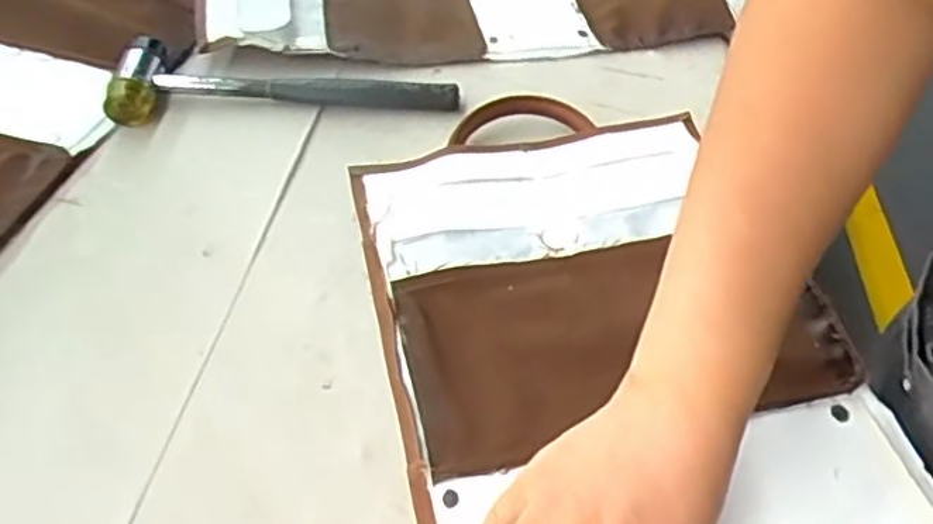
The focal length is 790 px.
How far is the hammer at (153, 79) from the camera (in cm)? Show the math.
Opposite edges: (105, 90), (460, 90)
Physical span parallel to the image plane ≈ 24.5 cm
Span in the image = 460 - 105 = 355 px
Distance = focal length · physical span / span in the image = 790 · 24.5 / 355 = 54.5 cm
